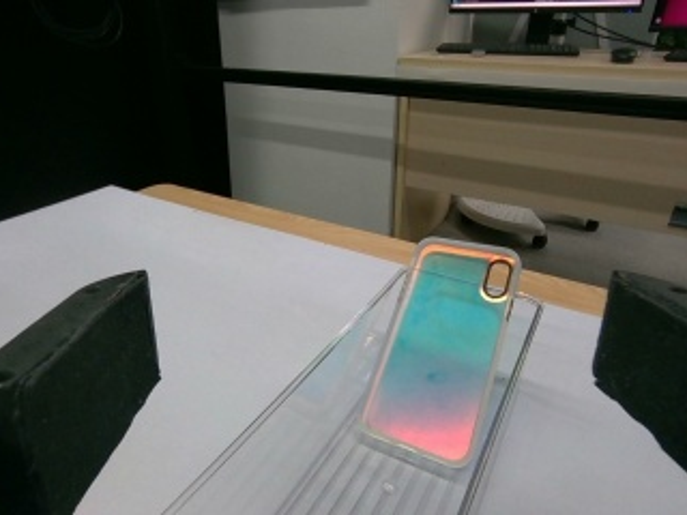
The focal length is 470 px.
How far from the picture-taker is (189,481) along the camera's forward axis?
267mm

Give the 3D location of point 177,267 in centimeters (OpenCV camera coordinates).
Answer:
(-17.9, 1.0, 49.6)

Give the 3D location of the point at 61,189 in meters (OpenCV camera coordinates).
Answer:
(-0.882, -0.212, 1.426)

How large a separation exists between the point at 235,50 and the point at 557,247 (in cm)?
145.8

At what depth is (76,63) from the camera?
137.4 cm

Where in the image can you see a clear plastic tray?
(308, 460)

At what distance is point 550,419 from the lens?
12.25 inches

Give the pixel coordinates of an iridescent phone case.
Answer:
(441, 355)

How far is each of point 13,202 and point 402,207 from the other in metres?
1.220

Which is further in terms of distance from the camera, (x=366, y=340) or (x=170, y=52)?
(x=170, y=52)

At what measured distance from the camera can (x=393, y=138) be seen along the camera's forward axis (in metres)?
1.552

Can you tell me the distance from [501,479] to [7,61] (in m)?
1.540

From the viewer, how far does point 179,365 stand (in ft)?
1.166

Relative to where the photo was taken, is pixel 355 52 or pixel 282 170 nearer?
pixel 355 52

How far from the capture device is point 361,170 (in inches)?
65.37

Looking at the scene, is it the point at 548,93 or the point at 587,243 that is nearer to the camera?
the point at 548,93

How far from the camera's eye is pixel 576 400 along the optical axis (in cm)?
32.8

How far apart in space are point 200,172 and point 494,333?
1.573m

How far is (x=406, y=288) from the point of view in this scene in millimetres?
331
